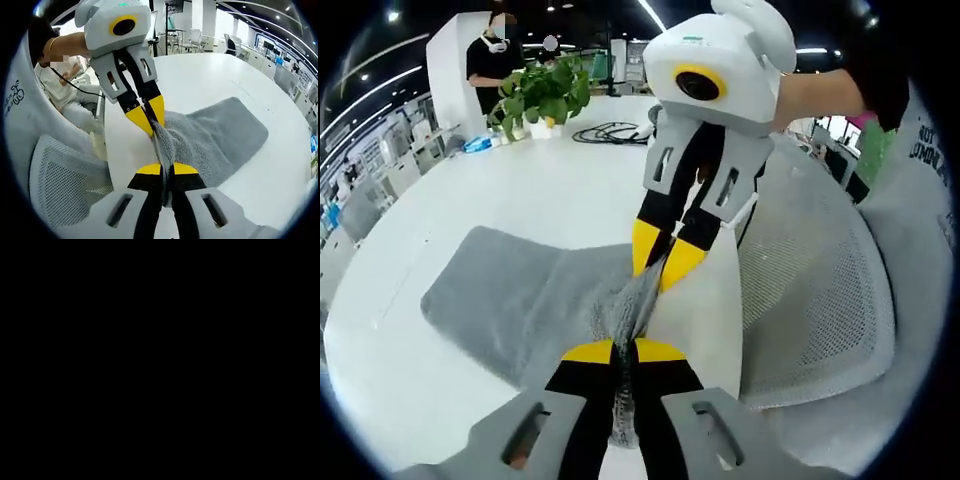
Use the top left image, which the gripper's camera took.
What depth does the camera see the white table @ (x=208, y=75) at? 44.6 centimetres.
How far is point (x=205, y=53) beyond point (x=224, y=190) as seen from the camera? 59.5 centimetres.
Which has the larger distance to the camera, point (x=139, y=115) or point (x=182, y=99)? Point (x=182, y=99).
